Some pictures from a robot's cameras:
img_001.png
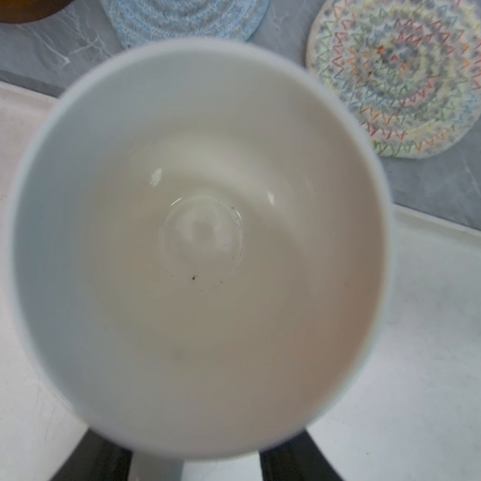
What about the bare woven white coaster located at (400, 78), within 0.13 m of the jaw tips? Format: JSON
{"answer": false}

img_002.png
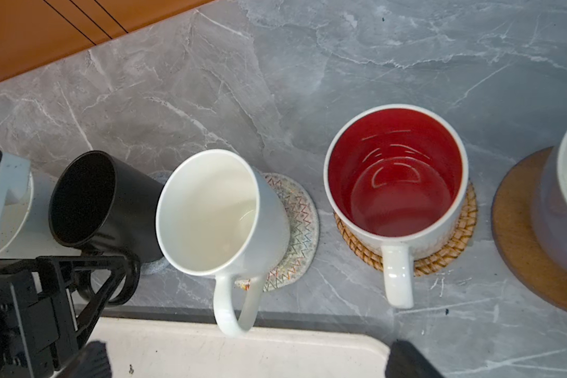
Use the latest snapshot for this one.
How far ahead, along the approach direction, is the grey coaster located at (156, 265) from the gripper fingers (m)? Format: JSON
{"answer_m": 0.220}

